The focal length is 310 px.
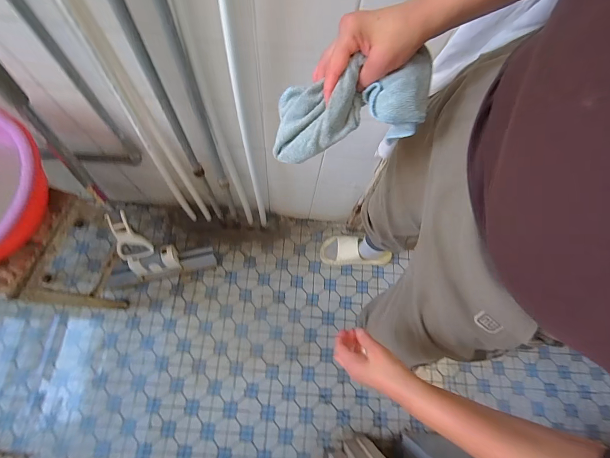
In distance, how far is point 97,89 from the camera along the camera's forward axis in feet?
2.092

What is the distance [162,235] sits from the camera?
118.3 centimetres

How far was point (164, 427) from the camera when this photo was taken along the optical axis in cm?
101.6

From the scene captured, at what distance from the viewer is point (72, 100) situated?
0.688 metres

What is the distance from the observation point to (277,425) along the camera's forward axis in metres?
1.029

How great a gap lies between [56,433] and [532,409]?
1.620m

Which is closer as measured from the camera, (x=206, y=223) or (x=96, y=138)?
(x=96, y=138)

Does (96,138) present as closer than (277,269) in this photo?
Yes

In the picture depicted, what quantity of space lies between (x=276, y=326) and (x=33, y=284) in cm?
70.2

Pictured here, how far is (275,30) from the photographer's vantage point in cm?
49.1

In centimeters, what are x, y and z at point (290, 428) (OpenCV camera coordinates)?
(-4.9, 66.7, 103.0)

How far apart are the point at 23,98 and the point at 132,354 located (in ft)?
2.840

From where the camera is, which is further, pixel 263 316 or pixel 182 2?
pixel 263 316

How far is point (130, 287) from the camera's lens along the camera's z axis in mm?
1116

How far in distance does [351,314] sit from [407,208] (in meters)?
0.646

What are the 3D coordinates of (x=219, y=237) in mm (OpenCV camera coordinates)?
(-333, 32, 1193)

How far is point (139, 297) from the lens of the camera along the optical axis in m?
1.115

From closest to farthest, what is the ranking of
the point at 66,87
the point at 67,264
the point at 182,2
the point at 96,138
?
the point at 182,2, the point at 66,87, the point at 96,138, the point at 67,264

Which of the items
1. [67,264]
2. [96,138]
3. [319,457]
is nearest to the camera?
[96,138]

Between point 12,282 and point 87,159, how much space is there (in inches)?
14.81

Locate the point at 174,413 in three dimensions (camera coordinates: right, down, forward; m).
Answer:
(-0.436, 0.618, 1.031)

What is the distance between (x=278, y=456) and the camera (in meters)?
1.017

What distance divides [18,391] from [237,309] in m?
0.769
